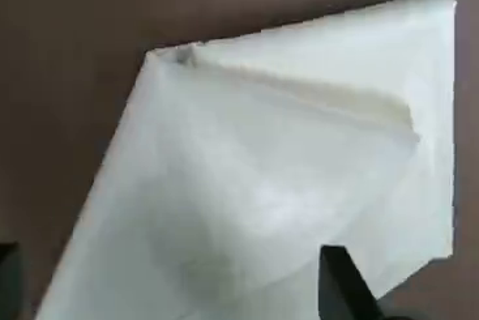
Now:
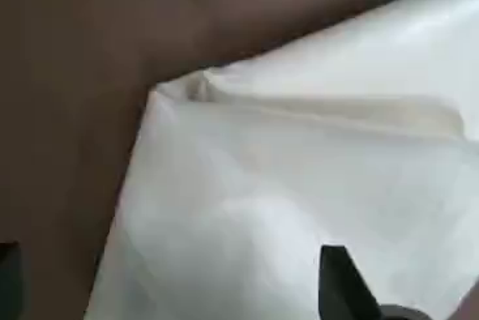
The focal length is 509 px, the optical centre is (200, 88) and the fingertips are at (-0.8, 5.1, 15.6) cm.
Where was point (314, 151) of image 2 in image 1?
[278, 119]
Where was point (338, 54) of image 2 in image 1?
[309, 44]
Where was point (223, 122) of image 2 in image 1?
[205, 85]
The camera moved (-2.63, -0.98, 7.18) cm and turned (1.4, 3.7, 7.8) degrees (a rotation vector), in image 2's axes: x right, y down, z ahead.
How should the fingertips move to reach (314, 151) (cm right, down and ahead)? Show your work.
In image 1: (278, 119)
Lens distortion: small
Corrected for the turn = (278, 119) rotated by (-1.4, -3.7, -7.8) degrees = (249, 123)
Shift in x = 249 - 314 = -65 px
Pixels from centre = 249 - 200 = 49 px
Depth = (focal length * move right - pixels from centre * move ahead) / shift = (509 * (-2.63) - 49 * 7.18) / (-65) = (-1338.67 - 351.82) / (-65) = -1690.49 / (-65) = 26.0 cm
Right of the camera = (x - centre x) * depth / focal length = (314 - 200) * 26.0 / 509 = 5.8 cm
Down from the camera = (y - centre y) * depth / focal length = (151 - 88) * 26.0 / 509 = 3.2 cm
From the fingertips = (right, down, depth) - fingertips = (5.8, 3.2, 26.0) - (-0.8, 5.1, 15.6) = (6.6, -1.9, 10.4) cm
Between the fingers? no
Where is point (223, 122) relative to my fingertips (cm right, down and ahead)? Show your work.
In image 1: (205, 85)
Lens distortion: small
Corrected for the turn = (205, 85) rotated by (-1.4, -3.7, -7.8) degrees = (173, 99)
Shift in x = 173 - 223 = -50 px
Pixels from centre = 173 - 200 = -27 px
Depth = (focal length * move right - pixels from centre * move ahead) / shift = (509 * (-2.63) - (-27) * 7.18) / (-50) = (-1338.67 - (-193.86)) / (-50) = -1144.81 / (-50) = 22.9 cm
Right of the camera = (x - centre x) * depth / focal length = (223 - 200) * 22.9 / 509 = 1.0 cm
Down from the camera = (y - centre y) * depth / focal length = (122 - 88) * 22.9 / 509 = 1.5 cm
From the fingertips = (right, down, depth) - fingertips = (1.0, 1.5, 22.9) - (-0.8, 5.1, 15.6) = (1.8, -3.6, 7.3) cm
Between the fingers? no
